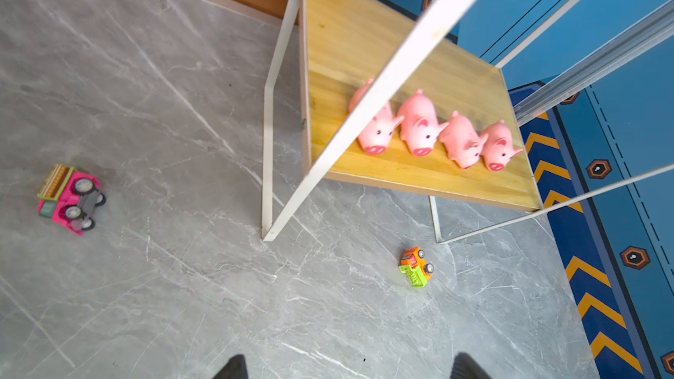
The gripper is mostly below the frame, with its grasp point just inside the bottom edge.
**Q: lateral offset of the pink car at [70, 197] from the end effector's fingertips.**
Left 22.8 centimetres.

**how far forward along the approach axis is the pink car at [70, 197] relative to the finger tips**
14.6 centimetres.

